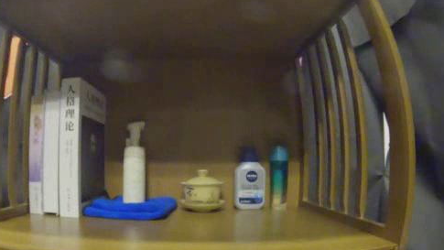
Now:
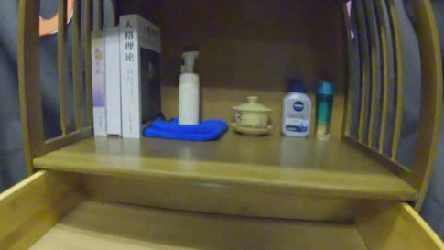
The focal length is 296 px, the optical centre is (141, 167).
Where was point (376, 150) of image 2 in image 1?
[341, 211]
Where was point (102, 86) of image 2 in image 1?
[40, 158]
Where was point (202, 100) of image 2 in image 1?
[149, 176]
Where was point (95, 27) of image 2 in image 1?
[36, 90]
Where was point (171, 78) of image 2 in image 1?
[115, 152]
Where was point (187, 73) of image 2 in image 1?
[132, 147]
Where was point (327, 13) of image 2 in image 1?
[278, 72]
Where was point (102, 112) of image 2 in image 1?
[39, 187]
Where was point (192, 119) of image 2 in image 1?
[138, 197]
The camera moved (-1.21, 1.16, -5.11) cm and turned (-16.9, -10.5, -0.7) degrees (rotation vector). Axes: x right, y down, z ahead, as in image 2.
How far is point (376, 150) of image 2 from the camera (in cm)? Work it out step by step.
In image 1: (341, 211)
Lens distortion: too large to triangulate
Depth by eye ~ 37.2 cm
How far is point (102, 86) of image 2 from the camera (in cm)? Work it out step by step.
In image 1: (40, 158)
Lens distortion: too large to triangulate
Depth by eye ~ 53.7 cm
